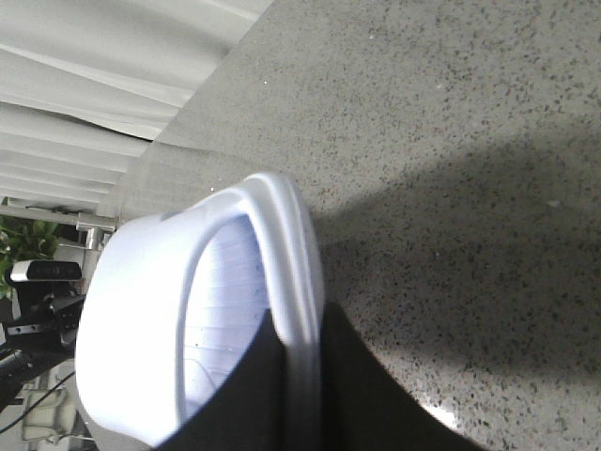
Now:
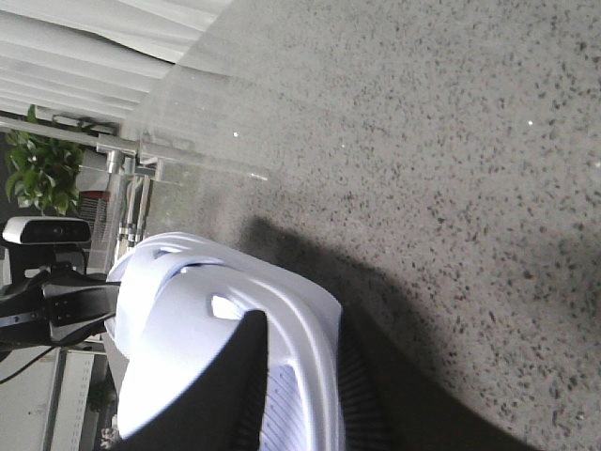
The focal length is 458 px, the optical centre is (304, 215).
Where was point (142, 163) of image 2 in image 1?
hidden
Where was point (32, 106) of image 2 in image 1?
[5, 198]
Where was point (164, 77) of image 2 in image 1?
[142, 155]
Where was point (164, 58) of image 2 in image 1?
[142, 136]
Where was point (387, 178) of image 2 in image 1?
[347, 165]
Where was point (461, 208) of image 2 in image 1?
[399, 166]
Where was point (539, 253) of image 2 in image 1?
[449, 175]
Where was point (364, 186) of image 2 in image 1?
[331, 177]
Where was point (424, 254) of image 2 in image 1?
[379, 206]
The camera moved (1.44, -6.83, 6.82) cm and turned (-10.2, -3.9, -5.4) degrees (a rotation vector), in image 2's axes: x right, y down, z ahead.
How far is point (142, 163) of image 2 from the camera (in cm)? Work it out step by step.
Match in image 1: hidden, so can't triangulate
Depth ~ 103.1 cm
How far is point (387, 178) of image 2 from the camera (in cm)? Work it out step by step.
Match in image 1: (347, 165)
Lens distortion: small
Corrected for the turn = (347, 165) rotated by (10.2, 3.9, 5.4) degrees = (390, 85)
Shift in y = 85 - 178 = -93 px
Pixels from centre = 85 - 215 = -130 px
Depth = (focal length * move down - pixels from centre * move ahead) / shift = (458 * (-6.83) - (-130) * 6.82) / (-93) = (-3128.14 - (-886.6)) / (-93) = -2241.54 / (-93) = 24.1 cm
